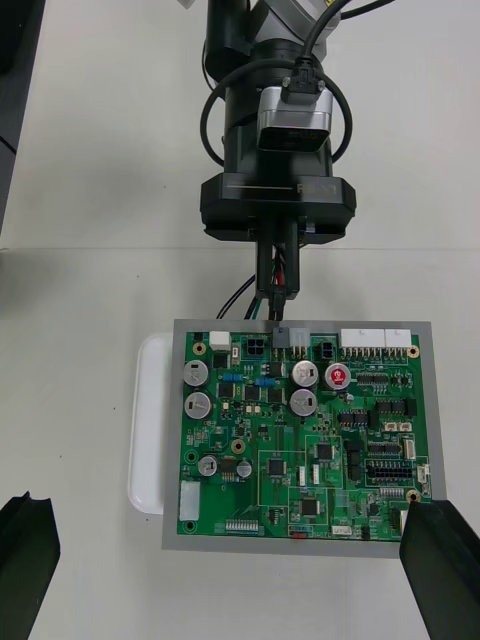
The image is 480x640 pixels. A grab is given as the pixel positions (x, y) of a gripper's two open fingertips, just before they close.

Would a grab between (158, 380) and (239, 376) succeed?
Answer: Yes

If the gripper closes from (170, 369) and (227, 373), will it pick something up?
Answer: Yes

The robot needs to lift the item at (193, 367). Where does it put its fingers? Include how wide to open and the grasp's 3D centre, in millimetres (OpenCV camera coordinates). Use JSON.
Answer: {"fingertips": [[173, 379], [223, 372]], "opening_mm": 36, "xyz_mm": [-25, 39, 280]}

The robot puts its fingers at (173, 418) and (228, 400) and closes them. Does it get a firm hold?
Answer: Yes

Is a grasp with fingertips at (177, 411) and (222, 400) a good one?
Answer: Yes

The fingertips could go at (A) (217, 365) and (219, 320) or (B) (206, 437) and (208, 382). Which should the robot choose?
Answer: A

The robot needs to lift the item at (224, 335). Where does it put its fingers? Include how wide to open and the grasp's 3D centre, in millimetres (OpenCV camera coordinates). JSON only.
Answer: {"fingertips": [[220, 360], [221, 325]], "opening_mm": 25, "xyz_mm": [-10, 16, 283]}

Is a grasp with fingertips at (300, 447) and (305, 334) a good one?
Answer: Yes

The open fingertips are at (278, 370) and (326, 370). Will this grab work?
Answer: No

